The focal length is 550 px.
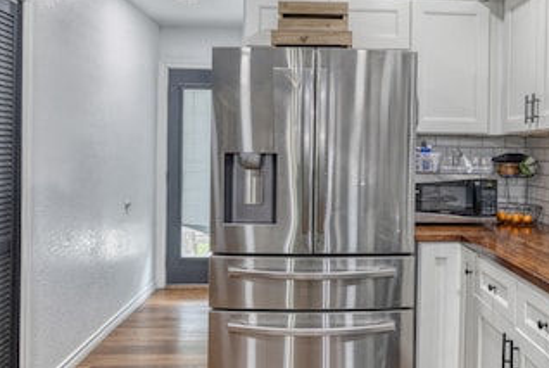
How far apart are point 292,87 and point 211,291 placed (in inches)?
37.8

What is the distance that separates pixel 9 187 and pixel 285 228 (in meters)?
1.35

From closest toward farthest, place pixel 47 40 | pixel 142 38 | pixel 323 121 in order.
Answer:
pixel 323 121 < pixel 47 40 < pixel 142 38

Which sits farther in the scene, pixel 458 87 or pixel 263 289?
pixel 458 87

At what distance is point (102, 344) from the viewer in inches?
152

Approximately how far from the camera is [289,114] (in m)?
2.36

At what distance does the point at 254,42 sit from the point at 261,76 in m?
0.76

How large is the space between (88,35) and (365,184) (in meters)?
2.12

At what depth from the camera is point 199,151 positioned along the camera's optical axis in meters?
5.22

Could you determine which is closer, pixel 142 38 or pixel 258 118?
pixel 258 118

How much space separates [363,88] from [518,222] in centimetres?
124

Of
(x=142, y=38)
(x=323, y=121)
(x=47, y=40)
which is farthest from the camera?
(x=142, y=38)

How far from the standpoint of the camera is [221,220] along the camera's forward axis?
2427mm

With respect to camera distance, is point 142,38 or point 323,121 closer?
point 323,121

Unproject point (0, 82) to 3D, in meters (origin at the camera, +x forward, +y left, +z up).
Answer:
(2.62, 1.22, 0.47)

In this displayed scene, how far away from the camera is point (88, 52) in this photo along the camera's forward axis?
3503mm

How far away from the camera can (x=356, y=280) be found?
238 cm

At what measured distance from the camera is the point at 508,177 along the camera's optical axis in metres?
3.11

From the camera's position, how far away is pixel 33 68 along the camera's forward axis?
281cm

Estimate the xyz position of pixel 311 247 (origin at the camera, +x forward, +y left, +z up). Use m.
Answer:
(2.40, -0.17, -0.28)

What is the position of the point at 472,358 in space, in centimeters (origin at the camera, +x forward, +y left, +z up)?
(244, -91, -79)

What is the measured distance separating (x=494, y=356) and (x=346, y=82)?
4.25 feet

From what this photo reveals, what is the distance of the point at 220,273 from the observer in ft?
7.99
